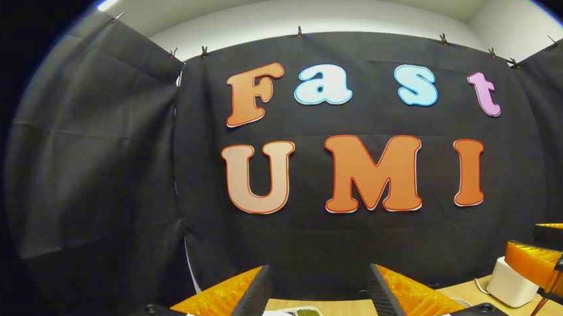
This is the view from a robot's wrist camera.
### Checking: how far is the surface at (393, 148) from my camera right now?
~69.5 cm.

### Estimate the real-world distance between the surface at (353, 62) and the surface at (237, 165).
~75.1 cm.

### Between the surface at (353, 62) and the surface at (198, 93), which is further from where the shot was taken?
The surface at (198, 93).

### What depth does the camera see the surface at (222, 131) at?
~101.1 cm.

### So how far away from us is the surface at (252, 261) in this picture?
~84.4 cm.

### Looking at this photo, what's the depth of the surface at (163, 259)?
~79.9 cm.

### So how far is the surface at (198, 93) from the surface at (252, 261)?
~103.1 cm.

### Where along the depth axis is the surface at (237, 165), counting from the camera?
~94.8 cm.

